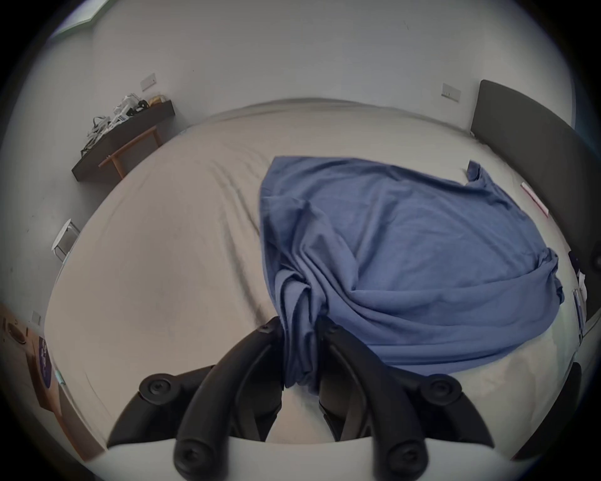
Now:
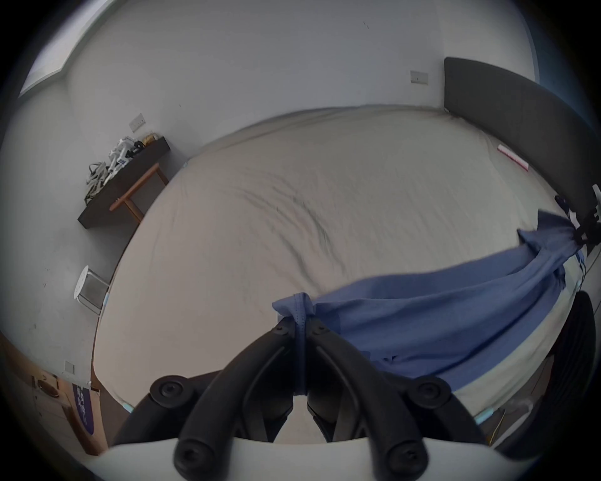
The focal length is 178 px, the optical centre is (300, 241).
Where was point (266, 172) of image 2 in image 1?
[251, 148]
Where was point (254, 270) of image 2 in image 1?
[180, 268]
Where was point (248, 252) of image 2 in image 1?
[183, 242]
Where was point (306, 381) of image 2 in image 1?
on the gripper
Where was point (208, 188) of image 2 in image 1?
[186, 157]
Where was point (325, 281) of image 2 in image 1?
[261, 314]
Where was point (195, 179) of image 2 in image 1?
[181, 147]
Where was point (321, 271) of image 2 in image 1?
[261, 298]
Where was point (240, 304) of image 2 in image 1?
[152, 310]
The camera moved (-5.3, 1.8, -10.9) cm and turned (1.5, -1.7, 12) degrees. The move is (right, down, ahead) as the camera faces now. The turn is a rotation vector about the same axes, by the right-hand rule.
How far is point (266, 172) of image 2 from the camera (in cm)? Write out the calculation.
Same point in image 1: (251, 148)
Lens distortion: too large to triangulate
Depth by eye ≈ 52.0 cm
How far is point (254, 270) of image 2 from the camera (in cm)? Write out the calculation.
Same point in image 1: (180, 268)
Lens distortion: too large to triangulate
Depth by eye ≈ 30.0 cm
